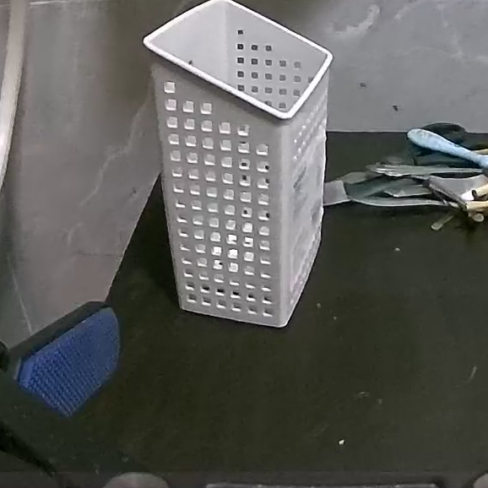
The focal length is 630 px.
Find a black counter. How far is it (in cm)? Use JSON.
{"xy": [400, 376], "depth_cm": 33.5}
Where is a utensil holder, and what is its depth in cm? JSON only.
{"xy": [241, 165], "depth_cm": 32.3}
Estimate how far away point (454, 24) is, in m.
0.595
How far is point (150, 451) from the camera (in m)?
0.279
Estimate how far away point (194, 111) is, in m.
0.316
